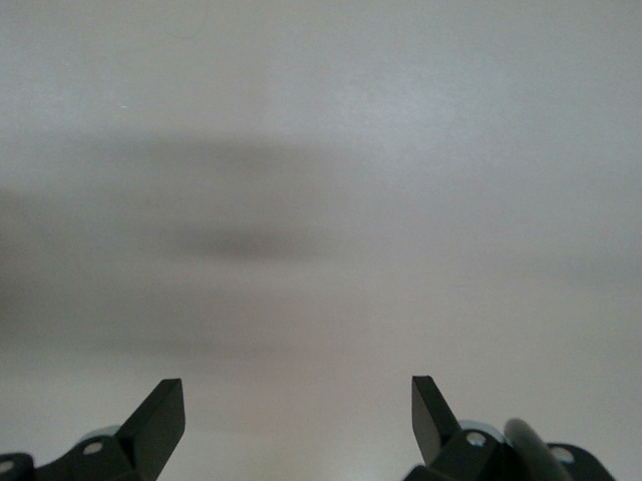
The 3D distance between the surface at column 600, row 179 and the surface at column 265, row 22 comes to 395 mm.
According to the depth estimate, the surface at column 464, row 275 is 455 mm from the camera.
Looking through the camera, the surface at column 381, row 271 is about 455 mm away.
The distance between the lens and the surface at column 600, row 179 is 423 mm.
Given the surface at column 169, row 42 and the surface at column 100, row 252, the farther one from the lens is the surface at column 100, row 252.
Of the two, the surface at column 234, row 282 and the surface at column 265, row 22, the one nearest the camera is the surface at column 265, row 22.
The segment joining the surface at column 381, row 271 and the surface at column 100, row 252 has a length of 330 mm.
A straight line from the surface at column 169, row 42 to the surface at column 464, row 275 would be 409 mm long.
